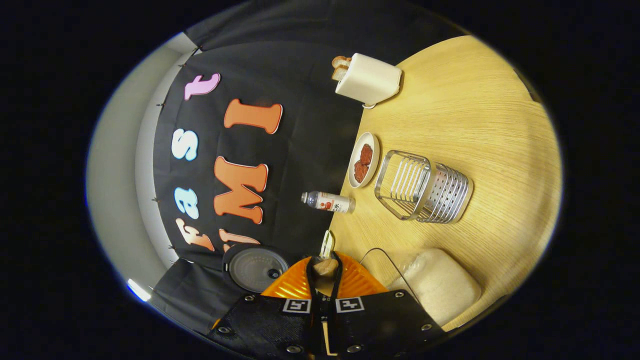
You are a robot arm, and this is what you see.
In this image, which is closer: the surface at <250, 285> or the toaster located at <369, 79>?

toaster located at <369, 79>

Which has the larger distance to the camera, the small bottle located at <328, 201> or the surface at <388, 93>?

small bottle located at <328, 201>

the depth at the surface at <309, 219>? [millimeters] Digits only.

842

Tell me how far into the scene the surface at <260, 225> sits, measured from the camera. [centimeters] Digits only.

83

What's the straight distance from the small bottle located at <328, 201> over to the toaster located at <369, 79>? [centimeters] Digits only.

44

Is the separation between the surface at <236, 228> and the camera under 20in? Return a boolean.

False

